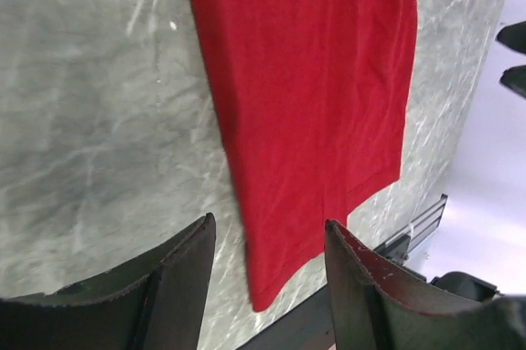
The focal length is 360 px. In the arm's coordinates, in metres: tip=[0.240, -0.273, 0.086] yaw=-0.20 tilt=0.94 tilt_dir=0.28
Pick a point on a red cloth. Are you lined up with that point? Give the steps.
Red cloth: pixel (307, 43)
Spot straight below the gripper: (166, 173)
Error right in the image ≈ 0.103 m
Error up in the image ≈ 0.058 m
Image right, in the arm's axes = (cos(yaw), sin(yaw)) = (cos(-0.20), sin(-0.20)) = (0.980, -0.199)
Image up, in the arm's axes = (-sin(yaw), cos(yaw)) = (0.199, 0.980)
Move = error right × image right + error up × image up = 0.103 × (0.980, -0.199) + 0.058 × (0.199, 0.980) = (0.112, 0.036) m
Goal = tip + move = (0.240, -0.273) + (0.112, 0.036) = (0.352, -0.237) m
Distance to move = √(0.112² + 0.036²) = 0.118 m
Lined up (within 0.02 m)? 0.118 ≥ 0.02, so no
